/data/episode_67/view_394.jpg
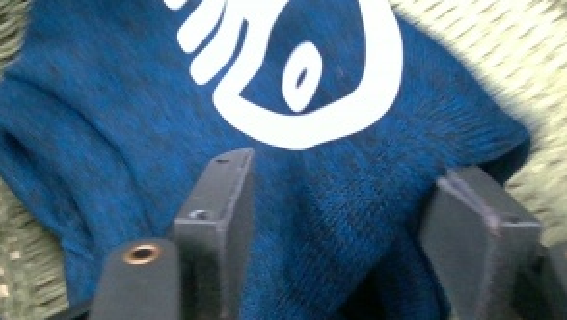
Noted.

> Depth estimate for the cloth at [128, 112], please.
around 163 mm
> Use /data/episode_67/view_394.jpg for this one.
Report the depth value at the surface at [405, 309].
around 100 mm
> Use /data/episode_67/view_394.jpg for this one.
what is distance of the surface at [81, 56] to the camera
around 176 mm
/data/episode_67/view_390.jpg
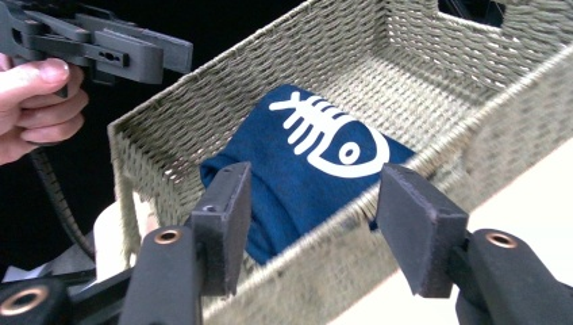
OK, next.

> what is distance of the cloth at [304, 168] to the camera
around 283 mm
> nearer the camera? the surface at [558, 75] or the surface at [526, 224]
the surface at [558, 75]
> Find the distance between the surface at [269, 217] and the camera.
around 263 mm
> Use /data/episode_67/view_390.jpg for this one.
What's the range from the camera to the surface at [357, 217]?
around 167 mm
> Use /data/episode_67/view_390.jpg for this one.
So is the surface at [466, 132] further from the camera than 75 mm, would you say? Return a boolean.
true
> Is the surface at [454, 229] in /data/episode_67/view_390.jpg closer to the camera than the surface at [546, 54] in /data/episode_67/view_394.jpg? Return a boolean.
true
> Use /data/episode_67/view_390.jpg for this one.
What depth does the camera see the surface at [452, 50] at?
around 346 mm
